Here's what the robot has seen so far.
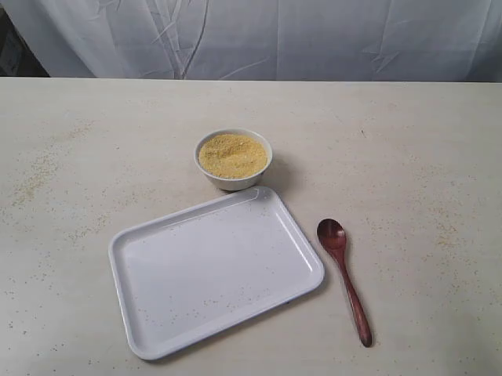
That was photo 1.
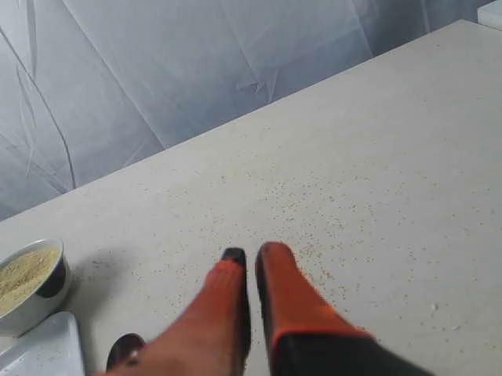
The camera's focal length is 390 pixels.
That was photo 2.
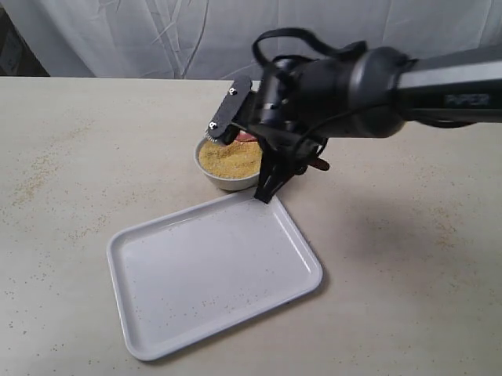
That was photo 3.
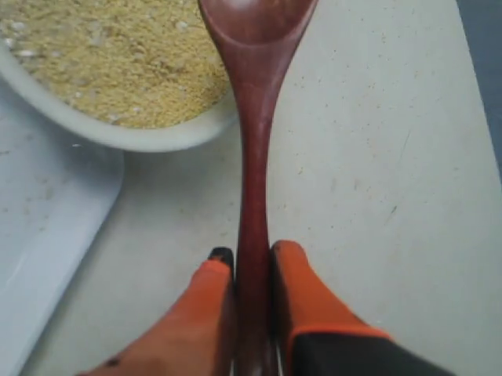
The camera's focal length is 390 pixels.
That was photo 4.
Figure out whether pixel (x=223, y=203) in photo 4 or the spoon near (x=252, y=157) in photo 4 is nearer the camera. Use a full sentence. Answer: Comparing how far the spoon near (x=252, y=157) in photo 4 and pixel (x=223, y=203) in photo 4 are from the camera, the nearer is the spoon near (x=252, y=157) in photo 4.
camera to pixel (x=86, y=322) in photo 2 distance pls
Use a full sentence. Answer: Looking through the camera, pixel (x=86, y=322) in photo 2 is about 15.8 inches away.
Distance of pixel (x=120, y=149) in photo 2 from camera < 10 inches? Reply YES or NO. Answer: NO
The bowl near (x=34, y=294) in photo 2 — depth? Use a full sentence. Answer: The camera sees the bowl near (x=34, y=294) in photo 2 at a depth of 16.1 inches.
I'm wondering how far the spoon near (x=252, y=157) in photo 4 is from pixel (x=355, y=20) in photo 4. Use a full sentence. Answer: The distance from pixel (x=355, y=20) in photo 4 to the spoon near (x=252, y=157) in photo 4 is 9.0 inches.
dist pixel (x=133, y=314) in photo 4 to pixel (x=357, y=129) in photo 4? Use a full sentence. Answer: The distance separating pixel (x=133, y=314) in photo 4 and pixel (x=357, y=129) in photo 4 is roughly 8.2 inches.
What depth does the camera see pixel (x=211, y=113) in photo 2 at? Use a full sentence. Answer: The estimated depth of pixel (x=211, y=113) in photo 2 from the camera is 33.0 inches.
